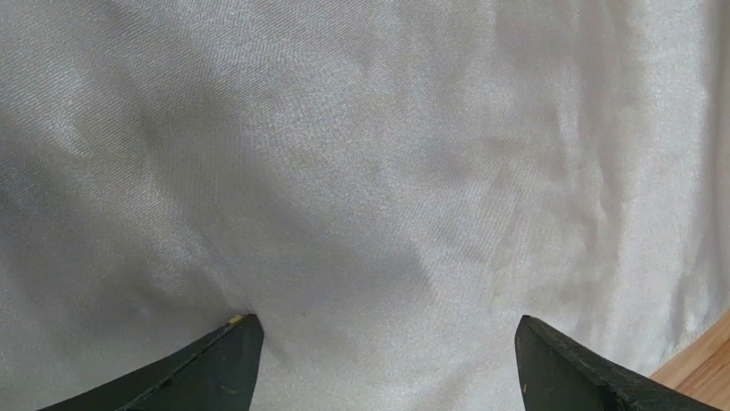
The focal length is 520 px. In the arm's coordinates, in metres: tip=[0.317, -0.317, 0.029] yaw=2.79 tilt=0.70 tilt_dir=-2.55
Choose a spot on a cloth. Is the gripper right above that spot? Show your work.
Cloth: at (387, 327)
Spot straight below the gripper: (356, 304)
Gap right in the picture ≈ 0.011 m
Gap up in the picture ≈ -0.011 m
Picture right, in the arm's axes = (cos(yaw), sin(yaw)) = (cos(2.79), sin(2.79)) = (-0.939, 0.344)
Picture up, in the arm's axes = (-sin(yaw), cos(yaw)) = (-0.344, -0.939)
Move = gap right × picture right + gap up × picture up = 0.011 × (-0.939, 0.344) + (-0.011) × (-0.344, -0.939) = (-0.007, 0.014) m
Target = tip + move = (0.317, -0.317) + (-0.007, 0.014) = (0.310, -0.303) m
Length of the move = √((-0.007)² + 0.014²) = 0.016 m
Lined up (within 0.02 m)? 0.016 < 0.02, so yes
